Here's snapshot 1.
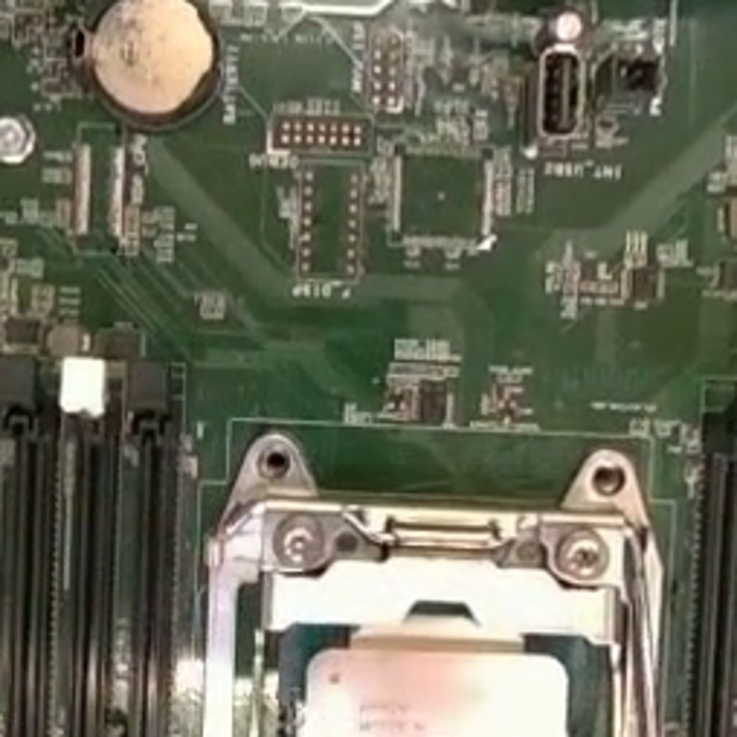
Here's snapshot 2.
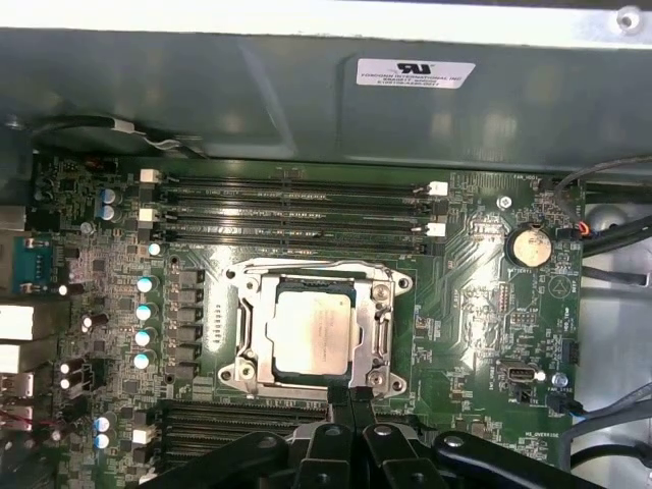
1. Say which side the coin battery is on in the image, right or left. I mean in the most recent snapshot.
right
